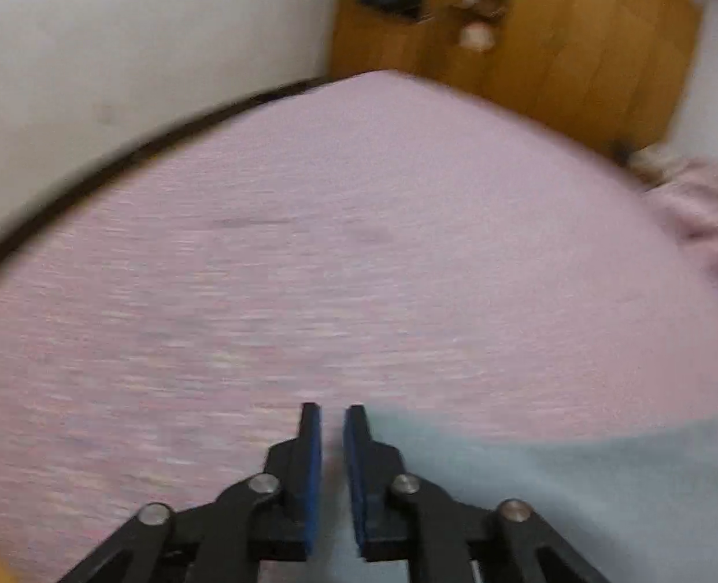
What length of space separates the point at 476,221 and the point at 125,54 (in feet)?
3.824

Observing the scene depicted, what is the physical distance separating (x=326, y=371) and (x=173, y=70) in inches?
54.48

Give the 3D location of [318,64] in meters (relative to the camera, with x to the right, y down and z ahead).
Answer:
(-0.258, -1.652, 2.186)

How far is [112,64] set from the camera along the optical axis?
2.366 feet

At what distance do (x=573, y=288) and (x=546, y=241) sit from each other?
7.1 cm

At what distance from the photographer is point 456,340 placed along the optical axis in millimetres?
186

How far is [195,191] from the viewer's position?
231 mm

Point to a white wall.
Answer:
(110, 45)

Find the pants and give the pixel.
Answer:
(544,507)

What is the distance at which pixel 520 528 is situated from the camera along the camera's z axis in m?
0.059

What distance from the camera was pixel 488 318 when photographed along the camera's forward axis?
0.677 ft

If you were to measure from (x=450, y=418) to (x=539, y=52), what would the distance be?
2521mm

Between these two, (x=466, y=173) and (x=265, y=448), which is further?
(x=466, y=173)

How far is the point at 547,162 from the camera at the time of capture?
61.6 centimetres

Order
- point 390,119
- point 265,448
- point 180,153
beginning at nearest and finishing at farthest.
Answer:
point 265,448, point 180,153, point 390,119

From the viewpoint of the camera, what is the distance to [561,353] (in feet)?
0.657

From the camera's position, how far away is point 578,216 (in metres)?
0.423

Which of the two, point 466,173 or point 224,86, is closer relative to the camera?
point 466,173

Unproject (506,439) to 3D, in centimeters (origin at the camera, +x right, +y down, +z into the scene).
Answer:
(7.0, 6.7, 14.5)
